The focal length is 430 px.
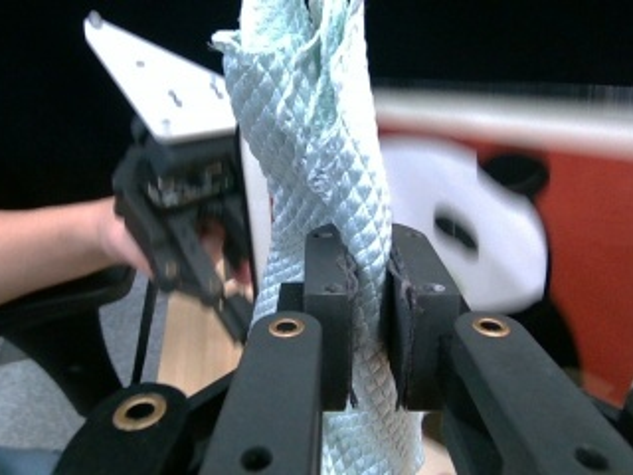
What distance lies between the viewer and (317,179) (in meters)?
0.088

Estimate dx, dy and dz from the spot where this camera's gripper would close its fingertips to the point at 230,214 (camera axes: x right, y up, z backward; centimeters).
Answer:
(-5.9, 1.9, -12.8)

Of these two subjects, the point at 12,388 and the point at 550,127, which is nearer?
the point at 550,127

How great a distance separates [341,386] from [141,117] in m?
0.151

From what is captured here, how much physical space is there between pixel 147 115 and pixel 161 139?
0.038ft

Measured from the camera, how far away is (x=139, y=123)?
196mm

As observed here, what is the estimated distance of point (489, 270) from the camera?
0.144 m

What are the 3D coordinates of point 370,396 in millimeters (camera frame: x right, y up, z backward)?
(12, -36, -96)

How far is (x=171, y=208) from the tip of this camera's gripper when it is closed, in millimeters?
142

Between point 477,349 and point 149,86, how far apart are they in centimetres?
17.6

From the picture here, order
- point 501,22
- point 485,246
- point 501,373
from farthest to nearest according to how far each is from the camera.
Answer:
point 501,22 > point 485,246 > point 501,373

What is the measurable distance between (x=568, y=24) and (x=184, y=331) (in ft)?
3.695

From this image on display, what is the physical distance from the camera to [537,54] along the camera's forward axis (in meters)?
1.072

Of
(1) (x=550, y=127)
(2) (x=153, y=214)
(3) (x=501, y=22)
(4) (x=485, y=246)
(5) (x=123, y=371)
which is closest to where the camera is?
(1) (x=550, y=127)

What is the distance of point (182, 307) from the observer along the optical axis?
47.3 centimetres

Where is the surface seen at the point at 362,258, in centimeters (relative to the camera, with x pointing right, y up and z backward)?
(1.0, -0.4, -9.0)

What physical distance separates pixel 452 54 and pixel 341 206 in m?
1.137

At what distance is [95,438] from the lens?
5.4 cm

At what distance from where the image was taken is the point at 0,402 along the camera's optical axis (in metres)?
1.221

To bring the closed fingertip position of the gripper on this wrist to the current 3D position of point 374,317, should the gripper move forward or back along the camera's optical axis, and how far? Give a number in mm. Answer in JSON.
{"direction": "back", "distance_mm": 19}

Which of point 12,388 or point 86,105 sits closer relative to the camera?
point 86,105

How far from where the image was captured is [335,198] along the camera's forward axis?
8.7 centimetres

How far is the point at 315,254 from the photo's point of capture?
0.286 ft

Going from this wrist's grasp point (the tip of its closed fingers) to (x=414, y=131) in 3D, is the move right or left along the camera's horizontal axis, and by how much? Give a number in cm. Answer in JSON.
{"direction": "right", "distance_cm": 2.0}

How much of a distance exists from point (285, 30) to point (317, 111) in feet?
0.056

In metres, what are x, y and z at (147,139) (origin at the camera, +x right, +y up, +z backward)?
(-0.077, 0.045, -0.198)

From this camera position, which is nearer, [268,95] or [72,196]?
[268,95]
